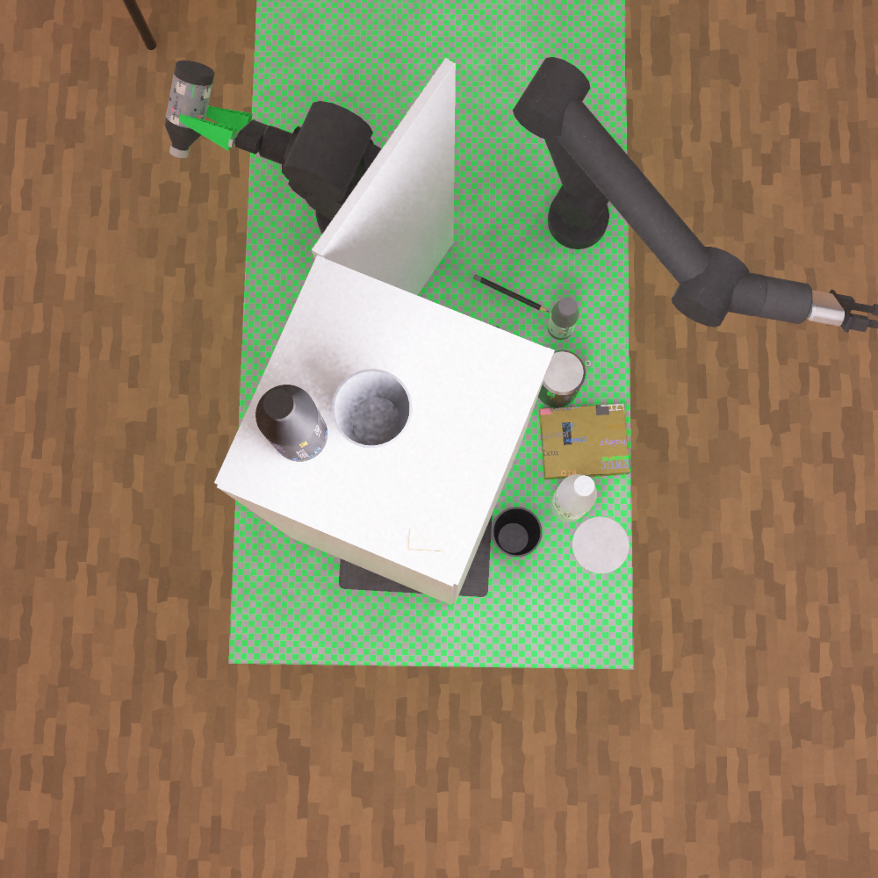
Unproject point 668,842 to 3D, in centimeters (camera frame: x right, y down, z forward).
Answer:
(51.5, 90.6, 272.1)

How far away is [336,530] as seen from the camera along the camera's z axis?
1344mm

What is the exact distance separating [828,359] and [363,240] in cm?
172.1

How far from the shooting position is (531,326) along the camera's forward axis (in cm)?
205.4

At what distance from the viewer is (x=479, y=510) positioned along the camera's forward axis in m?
1.346

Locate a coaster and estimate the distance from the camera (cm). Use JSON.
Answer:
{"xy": [600, 545], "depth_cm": 198.7}

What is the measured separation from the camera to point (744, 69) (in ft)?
9.935

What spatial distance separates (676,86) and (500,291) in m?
1.251

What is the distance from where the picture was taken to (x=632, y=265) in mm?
2946

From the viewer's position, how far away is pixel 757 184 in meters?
2.978

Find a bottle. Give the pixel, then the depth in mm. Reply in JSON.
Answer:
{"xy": [187, 104], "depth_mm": 1894}

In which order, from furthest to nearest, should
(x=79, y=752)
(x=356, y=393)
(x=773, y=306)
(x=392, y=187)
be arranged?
(x=79, y=752), (x=773, y=306), (x=392, y=187), (x=356, y=393)

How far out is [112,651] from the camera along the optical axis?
2.801 meters

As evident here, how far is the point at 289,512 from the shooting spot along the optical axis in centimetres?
134.7

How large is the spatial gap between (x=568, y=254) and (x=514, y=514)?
1.544ft

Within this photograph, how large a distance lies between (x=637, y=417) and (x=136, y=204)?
1330mm

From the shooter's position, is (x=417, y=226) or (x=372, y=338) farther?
(x=417, y=226)

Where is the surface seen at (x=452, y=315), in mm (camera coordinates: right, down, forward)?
(16, -141, 1384)

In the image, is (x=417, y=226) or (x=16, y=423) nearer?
(x=417, y=226)
